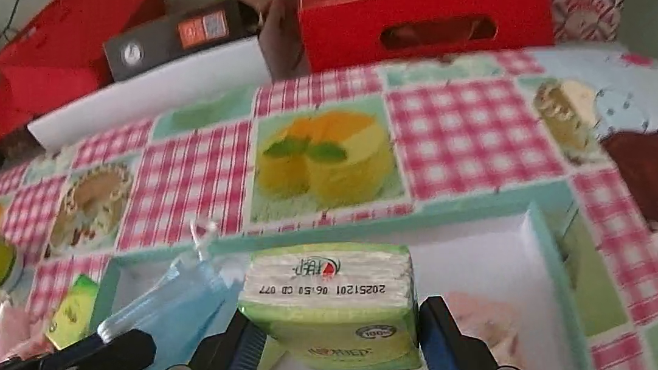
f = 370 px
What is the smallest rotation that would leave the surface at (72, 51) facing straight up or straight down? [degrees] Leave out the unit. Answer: 20
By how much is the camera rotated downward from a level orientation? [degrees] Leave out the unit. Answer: 49
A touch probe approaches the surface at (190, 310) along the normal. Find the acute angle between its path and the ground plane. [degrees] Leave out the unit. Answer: 41
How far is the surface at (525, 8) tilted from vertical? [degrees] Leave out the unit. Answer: 22
